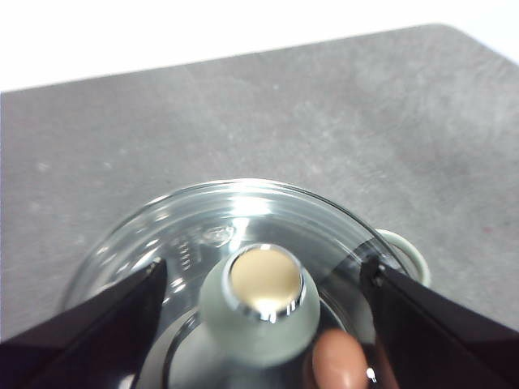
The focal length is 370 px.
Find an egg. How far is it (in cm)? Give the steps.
Location: (339, 365)
Endpoints: (312, 359), (365, 359)
Size in pixels = 365 - 312 = 53 px
Physical size ≈ 4.0 cm
Distance from the camera = focal length · physical size / size in pixels = 370 · 4.0 / 53 = 27.9 cm
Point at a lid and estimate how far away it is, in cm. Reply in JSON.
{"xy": [238, 224], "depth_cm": 30.5}
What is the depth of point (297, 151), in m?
0.554
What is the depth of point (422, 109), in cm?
65.7
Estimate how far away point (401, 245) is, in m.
0.310
